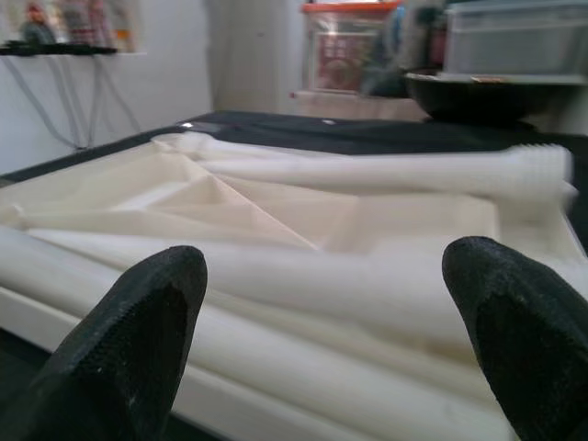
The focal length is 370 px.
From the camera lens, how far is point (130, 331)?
0.215ft

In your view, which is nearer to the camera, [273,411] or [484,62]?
[273,411]

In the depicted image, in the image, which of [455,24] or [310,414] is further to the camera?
[455,24]

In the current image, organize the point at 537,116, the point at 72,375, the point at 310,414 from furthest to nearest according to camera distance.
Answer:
the point at 537,116 > the point at 310,414 > the point at 72,375

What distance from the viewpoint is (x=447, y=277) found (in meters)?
0.099

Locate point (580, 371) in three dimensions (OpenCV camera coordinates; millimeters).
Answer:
(45, 24, 58)

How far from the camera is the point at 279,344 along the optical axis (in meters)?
0.175

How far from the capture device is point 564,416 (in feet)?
0.201

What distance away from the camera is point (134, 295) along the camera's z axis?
70 millimetres

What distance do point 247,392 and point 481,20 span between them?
1005 millimetres

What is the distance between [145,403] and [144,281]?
0.88 inches

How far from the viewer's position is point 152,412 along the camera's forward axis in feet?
0.227

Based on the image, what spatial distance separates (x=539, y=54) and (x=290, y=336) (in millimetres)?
998

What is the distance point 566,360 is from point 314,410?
11.9 cm

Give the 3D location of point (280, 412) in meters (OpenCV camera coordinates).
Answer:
(-0.005, 0.087, 0.164)

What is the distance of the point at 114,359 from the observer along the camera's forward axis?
6.2 cm

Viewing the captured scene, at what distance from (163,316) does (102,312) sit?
12 millimetres

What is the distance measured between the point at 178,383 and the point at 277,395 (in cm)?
9.7

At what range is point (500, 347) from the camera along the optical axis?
0.252 feet

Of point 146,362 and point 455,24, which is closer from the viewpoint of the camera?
point 146,362

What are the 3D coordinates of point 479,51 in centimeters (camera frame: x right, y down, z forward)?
(44.7, -39.0, 88.7)

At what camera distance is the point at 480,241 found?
0.092 meters

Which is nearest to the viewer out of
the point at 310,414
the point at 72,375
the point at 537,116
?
the point at 72,375
